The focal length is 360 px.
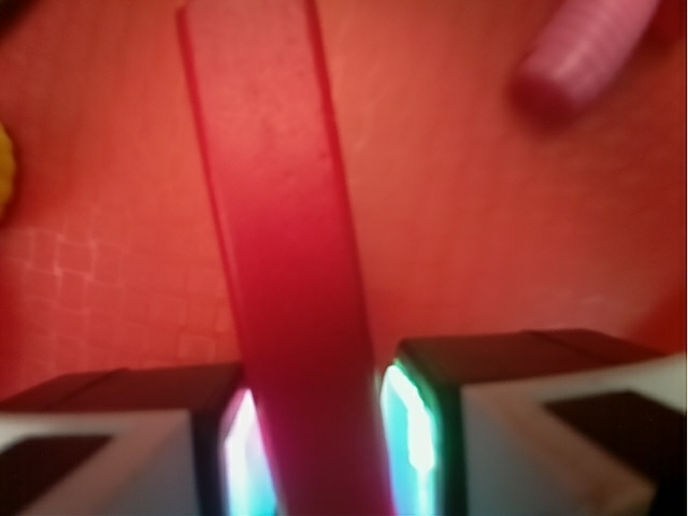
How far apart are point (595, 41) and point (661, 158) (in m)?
0.043

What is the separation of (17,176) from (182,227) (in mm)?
42

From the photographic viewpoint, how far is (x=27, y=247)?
0.080m

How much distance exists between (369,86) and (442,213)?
0.033 m

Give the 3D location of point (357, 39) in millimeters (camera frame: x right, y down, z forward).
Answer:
(7, -50, 78)

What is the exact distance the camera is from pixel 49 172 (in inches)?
3.07

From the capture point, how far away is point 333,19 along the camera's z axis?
77 mm

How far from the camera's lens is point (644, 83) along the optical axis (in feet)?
0.265

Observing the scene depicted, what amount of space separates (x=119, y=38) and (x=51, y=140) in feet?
0.093

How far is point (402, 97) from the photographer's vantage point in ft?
0.260

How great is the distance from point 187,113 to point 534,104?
78mm

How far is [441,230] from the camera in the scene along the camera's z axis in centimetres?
8.2

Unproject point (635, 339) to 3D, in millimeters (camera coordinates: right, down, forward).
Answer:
(82, 20, 87)

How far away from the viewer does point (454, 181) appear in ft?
0.267

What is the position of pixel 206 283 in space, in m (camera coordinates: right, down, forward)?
(-0.028, 0.005, 0.082)

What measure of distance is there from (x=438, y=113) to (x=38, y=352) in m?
0.112

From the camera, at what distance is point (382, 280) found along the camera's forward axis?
8.3 centimetres

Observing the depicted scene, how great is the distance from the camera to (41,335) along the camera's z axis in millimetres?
82
